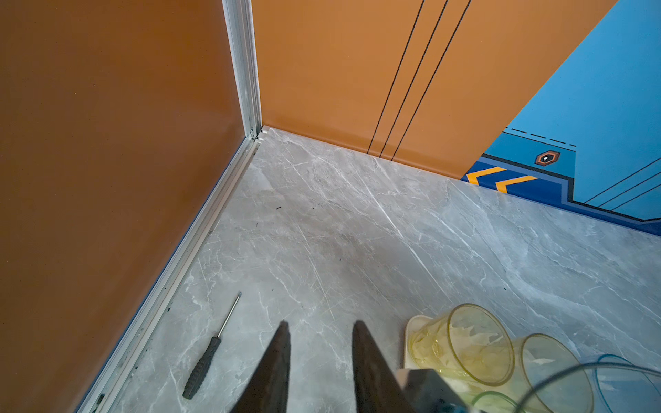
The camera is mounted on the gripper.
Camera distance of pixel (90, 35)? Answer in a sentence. Measured from the camera, pixel (90, 35) is 0.246 meters away.
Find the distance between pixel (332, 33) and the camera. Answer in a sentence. The distance from the camera to pixel (332, 33) is 0.473 meters.
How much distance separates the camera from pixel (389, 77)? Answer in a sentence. The camera's distance to pixel (389, 77) comes out to 0.510 meters.
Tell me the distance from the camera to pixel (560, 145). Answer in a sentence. From where the picture was taken, pixel (560, 145) is about 0.533 meters away.
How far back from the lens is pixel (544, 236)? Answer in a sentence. Along the camera's viewing axis, pixel (544, 236) is 0.572 meters out.
